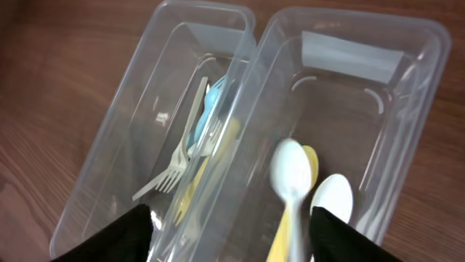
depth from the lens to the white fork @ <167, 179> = 31 centimeters
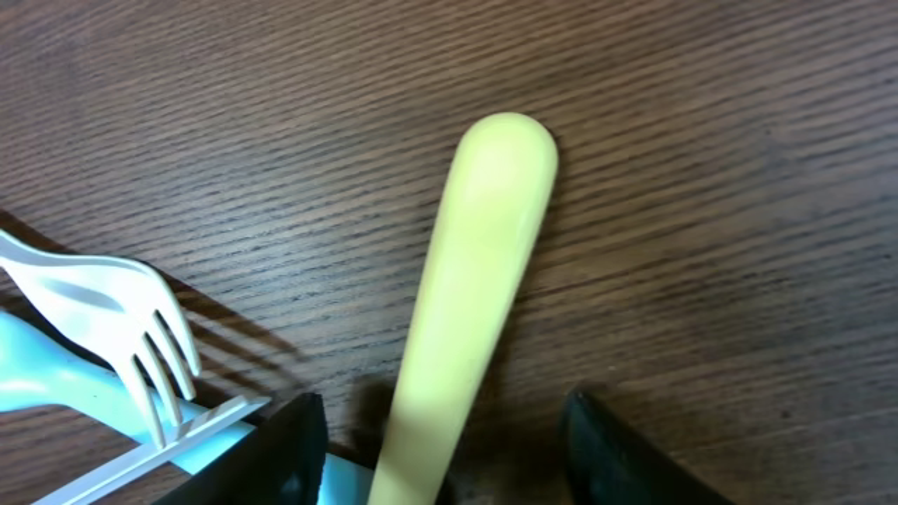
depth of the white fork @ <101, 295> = 12 centimeters
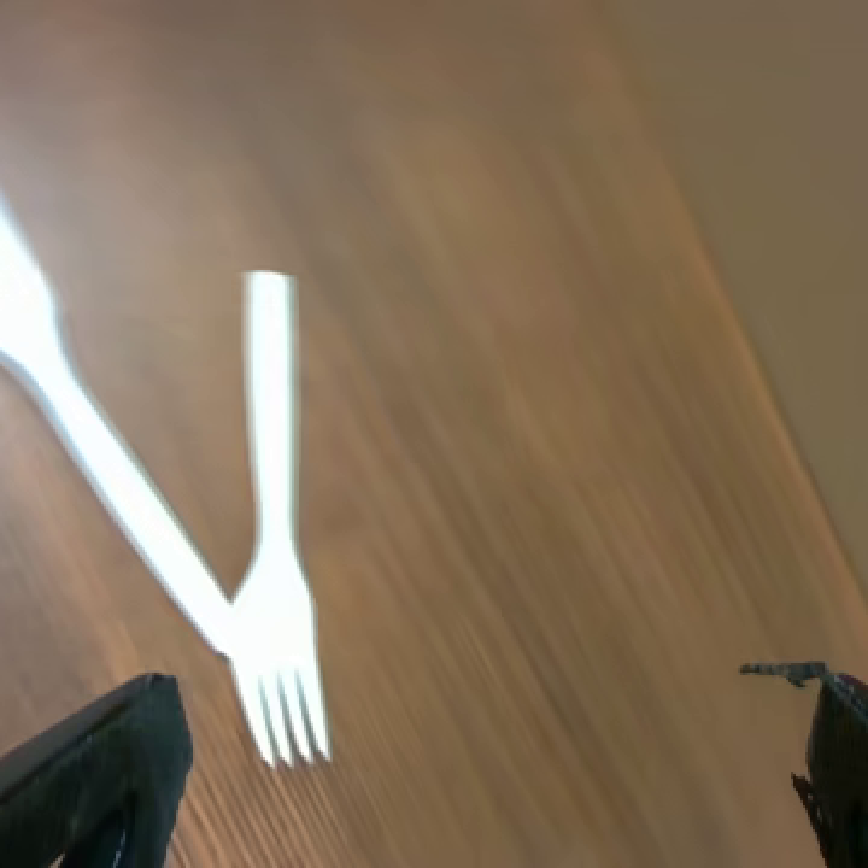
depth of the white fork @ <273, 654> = 25 centimeters
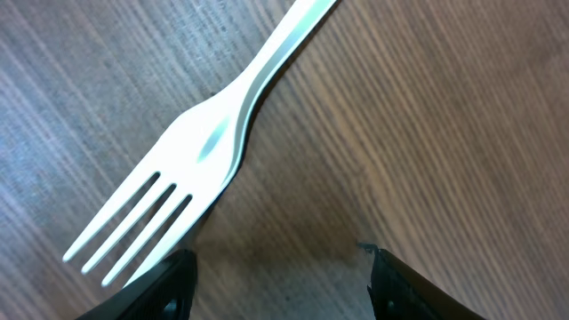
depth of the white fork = 10 centimeters
